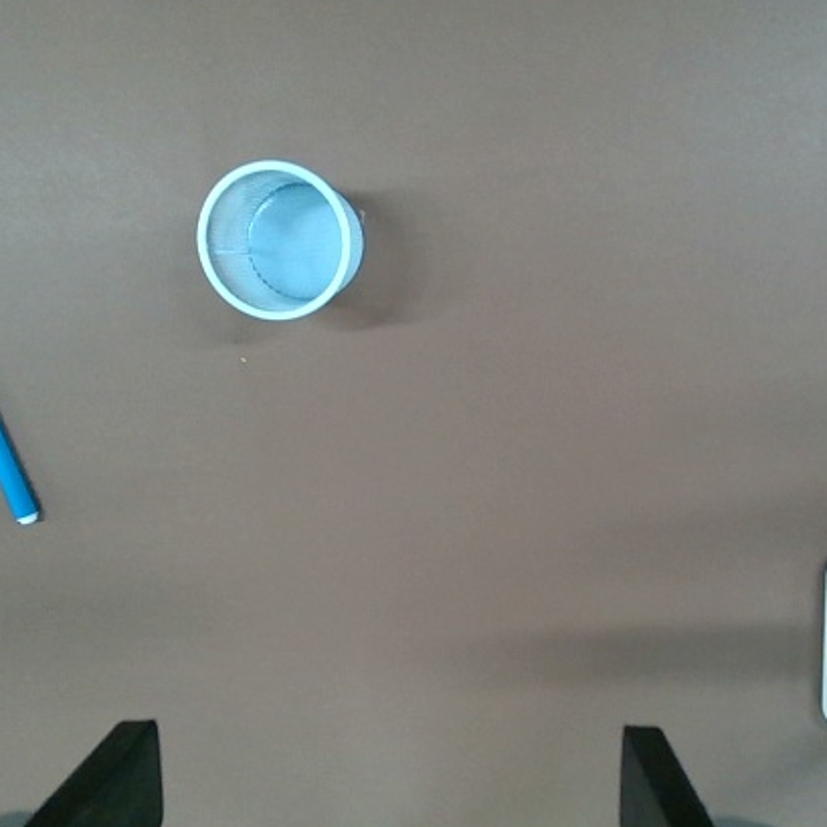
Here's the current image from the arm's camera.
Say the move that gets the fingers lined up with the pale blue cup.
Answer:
left: 4.2 inches and up: 6.7 inches
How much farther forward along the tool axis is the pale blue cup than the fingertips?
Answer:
15.8 inches
